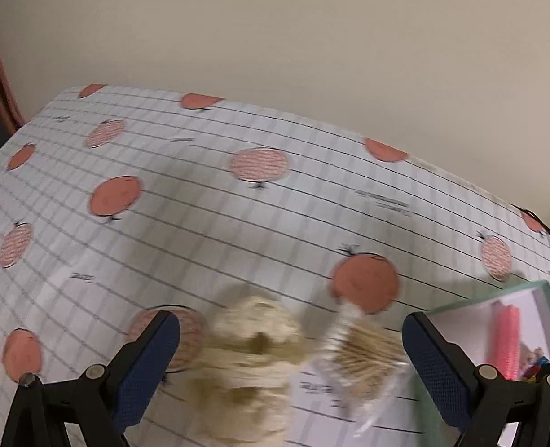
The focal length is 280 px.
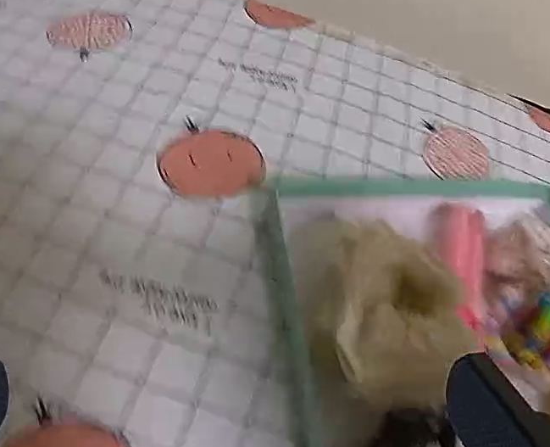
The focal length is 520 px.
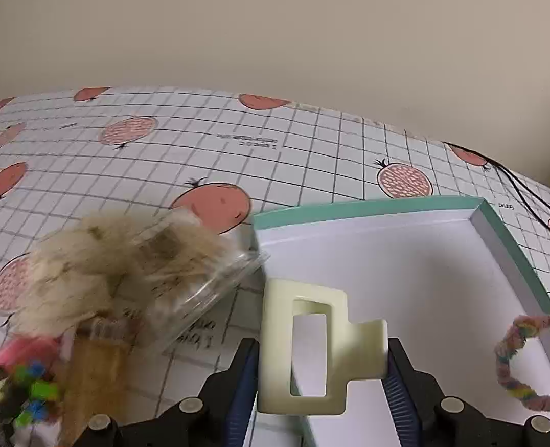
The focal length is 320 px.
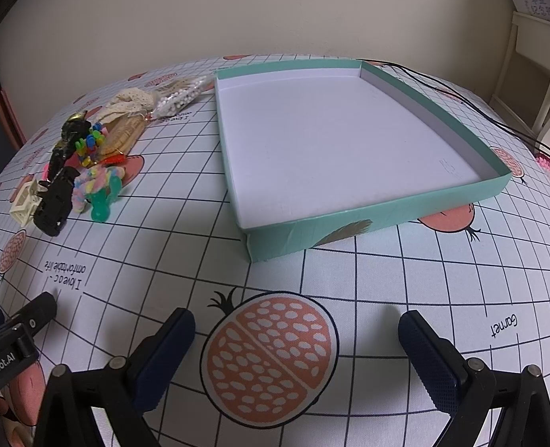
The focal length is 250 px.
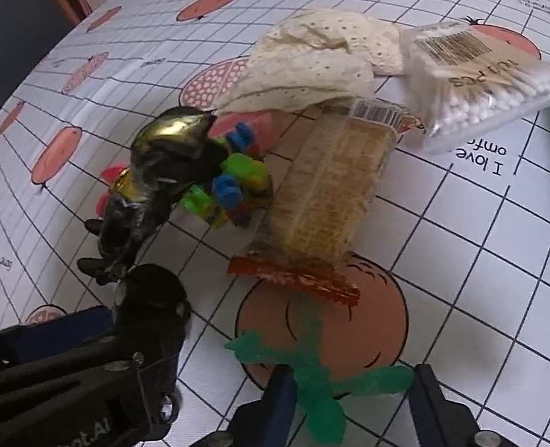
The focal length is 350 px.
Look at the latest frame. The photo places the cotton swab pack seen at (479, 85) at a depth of five inches.
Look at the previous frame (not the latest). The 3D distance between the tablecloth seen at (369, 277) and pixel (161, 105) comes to eleven inches.
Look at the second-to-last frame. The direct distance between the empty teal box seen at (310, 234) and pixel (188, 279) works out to three inches.
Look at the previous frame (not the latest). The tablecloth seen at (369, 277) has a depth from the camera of five inches.
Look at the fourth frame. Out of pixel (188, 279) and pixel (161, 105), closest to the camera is pixel (188, 279).
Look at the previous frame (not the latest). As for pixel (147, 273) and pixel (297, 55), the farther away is pixel (297, 55).
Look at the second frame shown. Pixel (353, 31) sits nineteen inches from the camera.
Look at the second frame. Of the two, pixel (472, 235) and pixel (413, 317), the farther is pixel (472, 235).
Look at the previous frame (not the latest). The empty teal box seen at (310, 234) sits five inches from the camera.
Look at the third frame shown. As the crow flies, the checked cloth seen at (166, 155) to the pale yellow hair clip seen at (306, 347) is nine inches.
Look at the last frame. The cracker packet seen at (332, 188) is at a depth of five inches.
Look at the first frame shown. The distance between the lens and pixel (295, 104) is sixteen inches.
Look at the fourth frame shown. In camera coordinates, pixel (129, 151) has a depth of nine inches.
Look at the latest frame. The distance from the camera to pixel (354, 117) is six inches.
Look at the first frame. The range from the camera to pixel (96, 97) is seventeen inches.
